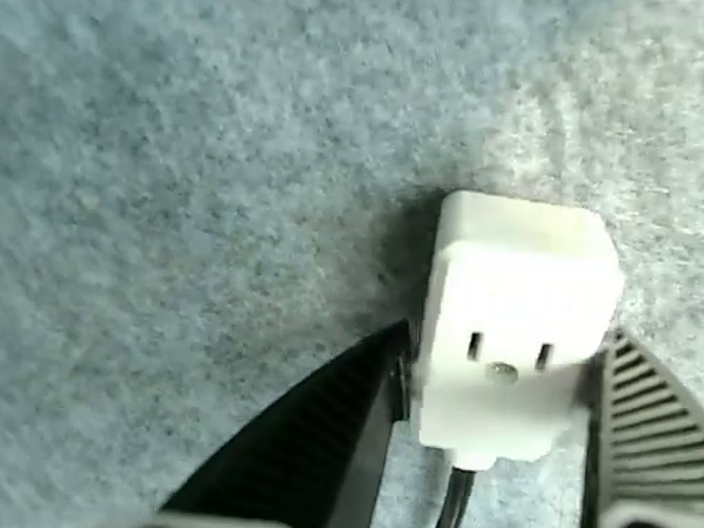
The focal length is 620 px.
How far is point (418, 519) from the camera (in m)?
0.15
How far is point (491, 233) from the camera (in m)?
0.10
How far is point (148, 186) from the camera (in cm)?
11.4
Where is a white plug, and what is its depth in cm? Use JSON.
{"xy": [528, 281], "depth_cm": 9.8}
